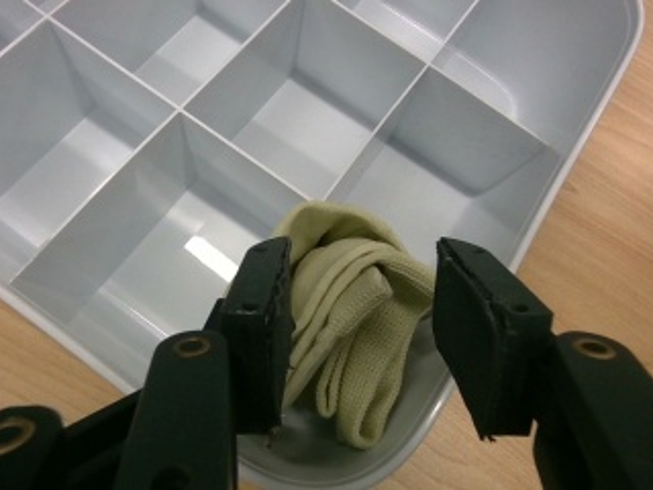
Next: depth of the spot at pixel (578, 278) minus depth of the spot at pixel (98, 86). Report lengths in centimetres. Leave out the unit.

3.7

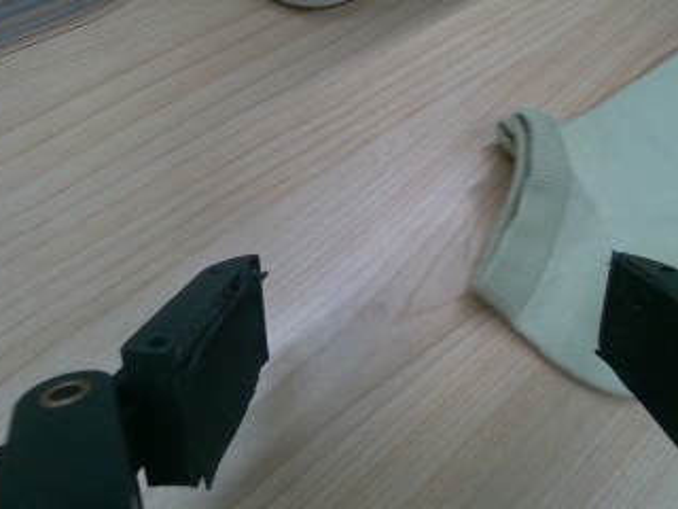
Next: depth of the spot at pixel (153, 28) minus depth of the spot at pixel (435, 272). Report lengths in centimetres. Leave out the unit.

3.4

